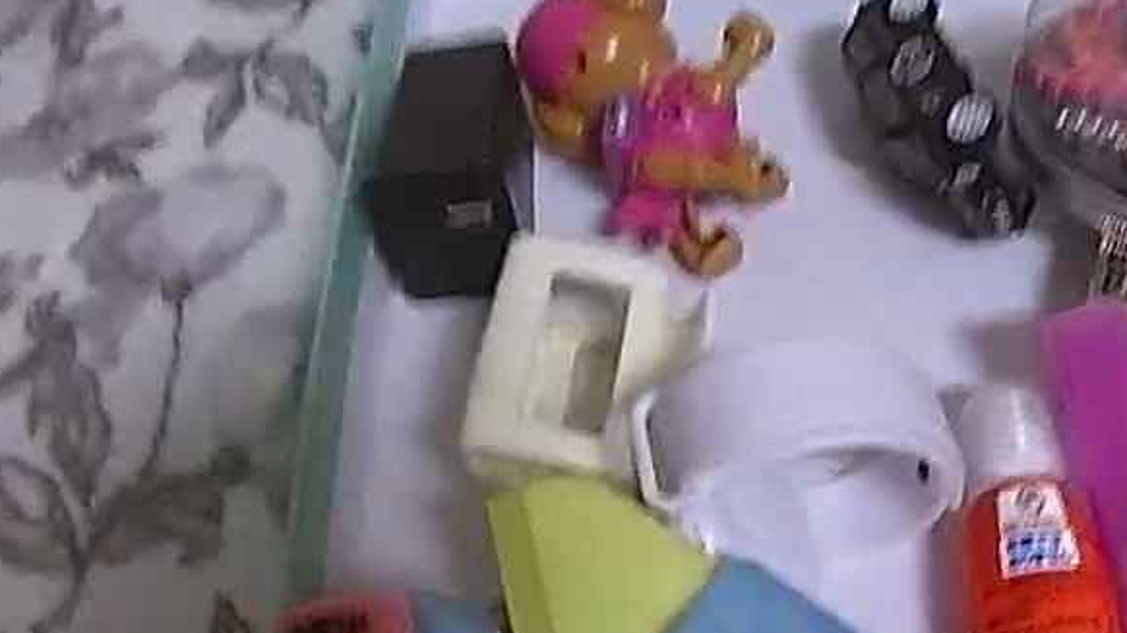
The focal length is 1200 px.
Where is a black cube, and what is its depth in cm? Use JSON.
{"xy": [438, 196], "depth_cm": 24.9}
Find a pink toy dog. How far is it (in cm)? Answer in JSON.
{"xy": [641, 109], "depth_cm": 26.4}
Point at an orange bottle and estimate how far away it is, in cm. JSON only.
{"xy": [1033, 601], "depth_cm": 20.1}
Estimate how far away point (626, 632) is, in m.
0.187
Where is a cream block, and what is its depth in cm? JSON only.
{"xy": [566, 368], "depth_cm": 23.3}
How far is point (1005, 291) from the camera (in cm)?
26.2
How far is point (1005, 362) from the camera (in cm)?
25.2
